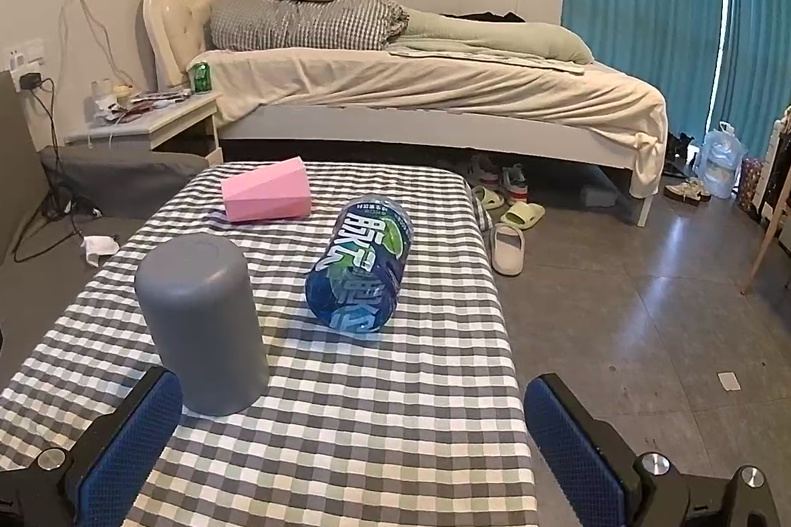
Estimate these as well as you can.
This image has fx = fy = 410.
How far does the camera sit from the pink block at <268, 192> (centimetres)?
44.0 cm
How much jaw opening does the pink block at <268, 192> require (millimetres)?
59 mm
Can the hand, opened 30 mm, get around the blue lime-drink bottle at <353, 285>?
no
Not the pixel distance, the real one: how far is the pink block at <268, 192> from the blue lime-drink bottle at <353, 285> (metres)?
0.198 m
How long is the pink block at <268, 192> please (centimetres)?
9.5 cm
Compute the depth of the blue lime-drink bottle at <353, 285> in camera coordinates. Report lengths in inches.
11.4 in
